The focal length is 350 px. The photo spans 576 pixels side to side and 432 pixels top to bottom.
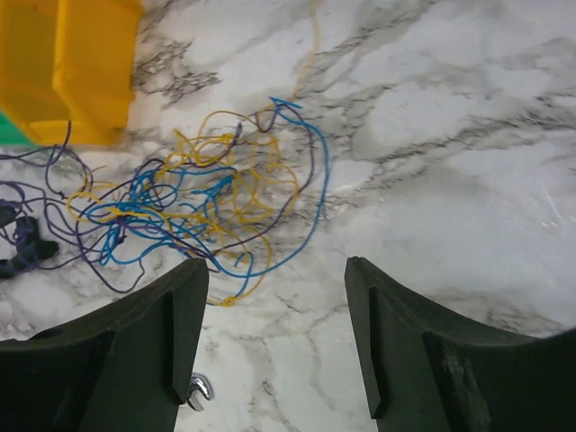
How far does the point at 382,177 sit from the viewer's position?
0.24 meters

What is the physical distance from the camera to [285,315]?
0.27 m

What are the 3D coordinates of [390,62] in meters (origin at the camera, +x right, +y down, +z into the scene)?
(0.069, -0.108, 0.244)

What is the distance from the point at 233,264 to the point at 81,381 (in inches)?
9.39

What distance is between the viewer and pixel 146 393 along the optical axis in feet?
0.28

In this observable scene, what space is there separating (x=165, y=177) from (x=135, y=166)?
45 mm

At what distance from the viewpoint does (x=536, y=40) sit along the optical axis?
0.673ft

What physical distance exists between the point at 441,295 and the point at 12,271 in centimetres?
47.6

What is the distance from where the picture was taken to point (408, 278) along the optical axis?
0.23 m

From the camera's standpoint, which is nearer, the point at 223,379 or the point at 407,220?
the point at 407,220

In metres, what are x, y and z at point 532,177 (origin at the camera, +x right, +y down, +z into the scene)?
(0.141, -0.023, 0.203)

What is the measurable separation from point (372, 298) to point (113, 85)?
0.35m

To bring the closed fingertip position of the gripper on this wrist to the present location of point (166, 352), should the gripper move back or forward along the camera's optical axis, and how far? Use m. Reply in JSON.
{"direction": "back", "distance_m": 0.049}

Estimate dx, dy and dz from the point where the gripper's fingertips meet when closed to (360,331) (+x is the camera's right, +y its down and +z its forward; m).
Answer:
(0.032, 0.022, -0.020)

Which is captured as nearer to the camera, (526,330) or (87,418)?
(87,418)

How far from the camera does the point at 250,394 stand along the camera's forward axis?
0.28 metres

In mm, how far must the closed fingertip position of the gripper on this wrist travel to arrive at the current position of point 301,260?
122

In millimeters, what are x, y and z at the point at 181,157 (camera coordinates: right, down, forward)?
(-102, -57, 331)

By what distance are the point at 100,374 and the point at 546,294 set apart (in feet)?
0.74

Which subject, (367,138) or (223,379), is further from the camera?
(223,379)

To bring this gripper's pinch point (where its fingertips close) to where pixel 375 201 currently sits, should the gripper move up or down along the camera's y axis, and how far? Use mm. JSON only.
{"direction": "up", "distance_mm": 31}

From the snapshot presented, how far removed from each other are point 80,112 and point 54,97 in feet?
0.40

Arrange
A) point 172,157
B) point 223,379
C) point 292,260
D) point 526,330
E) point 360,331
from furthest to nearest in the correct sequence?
point 172,157 > point 223,379 > point 292,260 > point 526,330 > point 360,331

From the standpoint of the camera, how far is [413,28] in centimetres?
23.8

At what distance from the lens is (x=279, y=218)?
280mm

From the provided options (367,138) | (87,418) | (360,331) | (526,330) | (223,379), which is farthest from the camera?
(223,379)

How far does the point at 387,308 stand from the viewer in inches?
3.60
